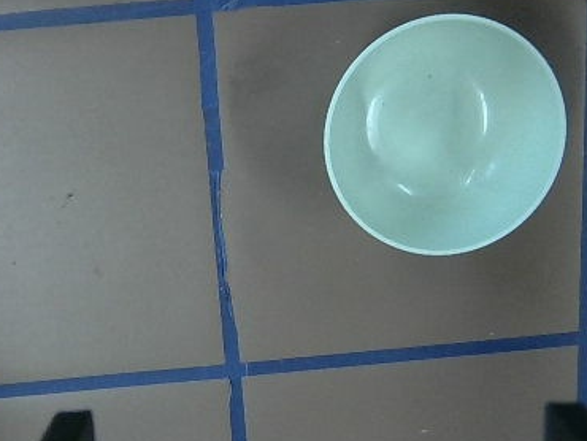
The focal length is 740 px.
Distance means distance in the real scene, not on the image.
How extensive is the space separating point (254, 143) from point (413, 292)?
0.147m

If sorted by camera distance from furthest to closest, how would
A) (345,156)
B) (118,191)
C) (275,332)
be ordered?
(275,332)
(118,191)
(345,156)

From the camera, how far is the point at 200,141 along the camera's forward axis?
459 mm

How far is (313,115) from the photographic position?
45.9cm

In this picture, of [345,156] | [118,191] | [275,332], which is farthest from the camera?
[275,332]

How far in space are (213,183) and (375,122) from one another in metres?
0.109

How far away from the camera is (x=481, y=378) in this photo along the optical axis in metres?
0.524

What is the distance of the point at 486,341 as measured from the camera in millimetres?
516

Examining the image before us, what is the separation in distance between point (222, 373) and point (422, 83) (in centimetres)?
23.4

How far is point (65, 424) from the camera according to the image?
141 millimetres

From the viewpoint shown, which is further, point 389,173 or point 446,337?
point 446,337

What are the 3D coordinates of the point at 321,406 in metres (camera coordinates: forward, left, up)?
(0.522, -0.019, -0.128)

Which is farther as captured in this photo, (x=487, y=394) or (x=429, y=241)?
(x=487, y=394)

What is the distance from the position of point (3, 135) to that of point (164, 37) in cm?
11.7

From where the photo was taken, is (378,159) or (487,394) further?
(487,394)

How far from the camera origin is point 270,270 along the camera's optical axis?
48.9 centimetres

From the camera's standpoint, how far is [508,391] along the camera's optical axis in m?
0.529

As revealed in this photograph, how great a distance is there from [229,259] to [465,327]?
0.548ft

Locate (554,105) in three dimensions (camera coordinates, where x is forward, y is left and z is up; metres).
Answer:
(0.414, -0.145, 0.064)

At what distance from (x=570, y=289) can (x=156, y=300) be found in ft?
0.907

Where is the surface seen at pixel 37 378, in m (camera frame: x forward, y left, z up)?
(0.499, 0.172, -0.106)

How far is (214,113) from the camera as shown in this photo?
454 millimetres

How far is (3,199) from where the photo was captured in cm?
46.0
